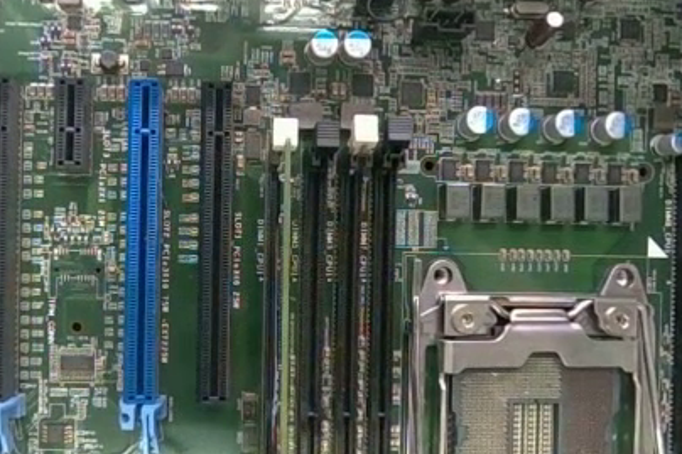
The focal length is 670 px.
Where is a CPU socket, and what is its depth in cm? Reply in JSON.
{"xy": [532, 431], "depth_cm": 19.7}
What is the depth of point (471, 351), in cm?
19.1
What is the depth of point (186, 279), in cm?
19.5
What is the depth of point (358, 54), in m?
0.188
